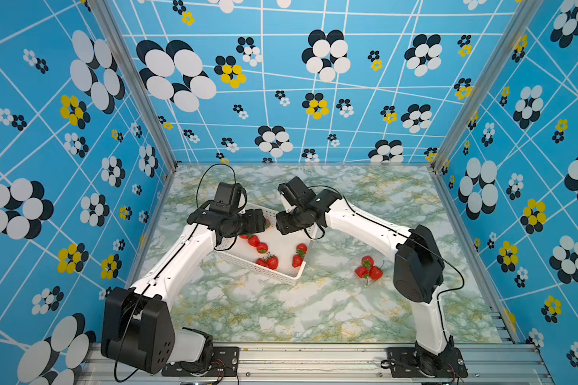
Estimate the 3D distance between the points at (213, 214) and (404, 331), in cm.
64.8
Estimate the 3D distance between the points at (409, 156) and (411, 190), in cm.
19.4
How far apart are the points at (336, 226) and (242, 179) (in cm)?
63.8
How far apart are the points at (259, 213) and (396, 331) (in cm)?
52.7
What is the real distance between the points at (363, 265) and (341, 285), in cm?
10.0
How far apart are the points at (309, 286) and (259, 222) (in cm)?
29.1
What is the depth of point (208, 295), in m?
0.874
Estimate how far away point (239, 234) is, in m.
0.764
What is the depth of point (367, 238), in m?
0.560
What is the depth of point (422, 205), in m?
1.085
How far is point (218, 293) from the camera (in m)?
0.879
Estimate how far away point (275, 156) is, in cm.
125.3
